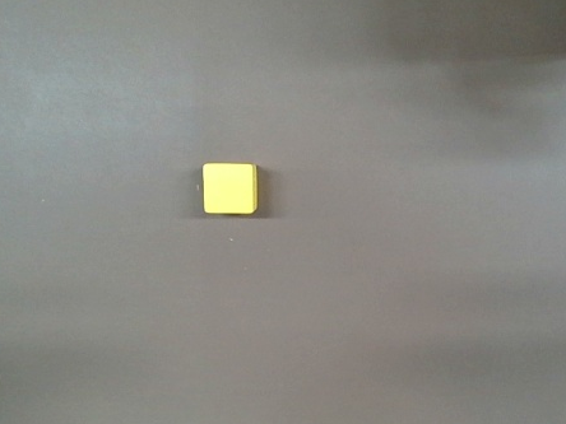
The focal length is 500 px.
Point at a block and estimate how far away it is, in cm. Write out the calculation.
Position in the image: (232, 187)
Edge pixels: (203, 189), (256, 189)
Span in the image = 256 - 203 = 53 px
Physical span ~ 5.4 cm
Distance from the camera = focal length * physical span / span in the image = 500 * 5.4 / 53 = 50.9 cm
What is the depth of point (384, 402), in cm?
59.6
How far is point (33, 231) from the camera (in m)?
0.55
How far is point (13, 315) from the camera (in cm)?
57.2
